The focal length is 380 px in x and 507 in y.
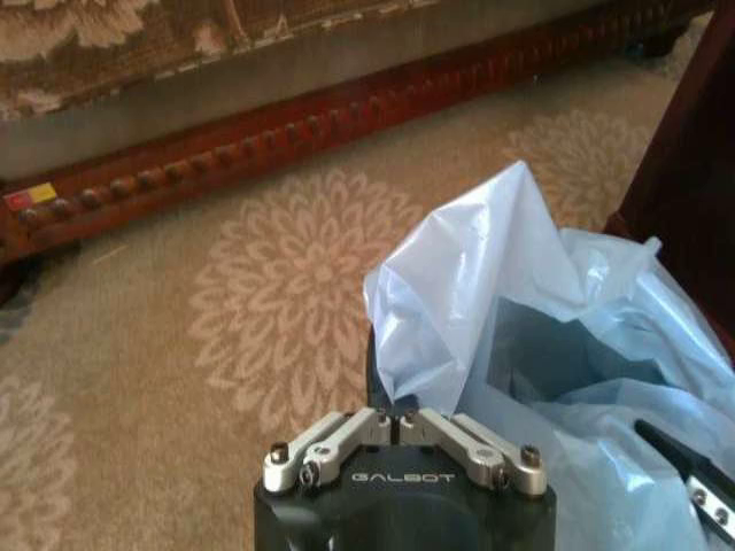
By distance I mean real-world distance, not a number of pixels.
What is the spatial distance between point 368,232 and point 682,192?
476 millimetres

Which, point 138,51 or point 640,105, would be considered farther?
point 640,105

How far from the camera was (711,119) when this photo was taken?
1.552 feet

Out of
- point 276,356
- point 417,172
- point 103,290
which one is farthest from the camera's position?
point 417,172

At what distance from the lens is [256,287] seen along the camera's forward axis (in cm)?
62.6

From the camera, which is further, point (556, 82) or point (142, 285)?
point (556, 82)

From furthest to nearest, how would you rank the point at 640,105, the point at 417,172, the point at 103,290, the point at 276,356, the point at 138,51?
the point at 640,105 > the point at 417,172 > the point at 103,290 > the point at 276,356 > the point at 138,51

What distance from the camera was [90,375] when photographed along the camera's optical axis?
54.8 cm

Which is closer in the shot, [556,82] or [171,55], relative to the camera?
[171,55]

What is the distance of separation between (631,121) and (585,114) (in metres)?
0.11

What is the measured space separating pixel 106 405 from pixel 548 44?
38.26 inches

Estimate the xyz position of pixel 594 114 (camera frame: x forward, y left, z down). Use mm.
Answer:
(904, -537, -302)

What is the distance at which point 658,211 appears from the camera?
555 millimetres

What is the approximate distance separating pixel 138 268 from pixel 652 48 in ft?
4.37

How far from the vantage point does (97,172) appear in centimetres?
54.6

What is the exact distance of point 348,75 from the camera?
0.66 m

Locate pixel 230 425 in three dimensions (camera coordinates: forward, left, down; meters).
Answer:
(0.512, 0.197, 0.150)

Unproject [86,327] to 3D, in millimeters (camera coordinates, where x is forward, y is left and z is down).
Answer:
(590, 458, 58)

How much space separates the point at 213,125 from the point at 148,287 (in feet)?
0.77

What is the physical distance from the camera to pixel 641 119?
0.89m

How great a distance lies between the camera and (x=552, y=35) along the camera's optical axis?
816 mm

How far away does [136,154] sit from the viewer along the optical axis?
559 mm

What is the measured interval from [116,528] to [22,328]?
0.33 m
